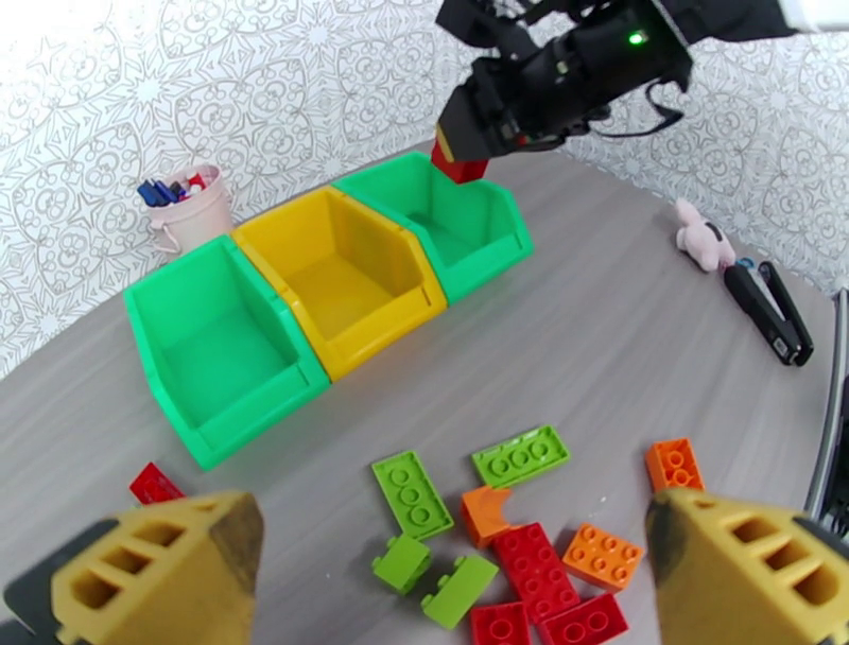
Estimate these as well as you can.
- If the orange brick @ (600, 558) were pushed a little toward the left edge of the frame, would it get farther from the centre?
= no
- To slide the small green brick @ (404, 562) horizontally in the image until it touches the orange brick @ (600, 558), which way does the small green brick @ (404, 562) move, left or right?
= right
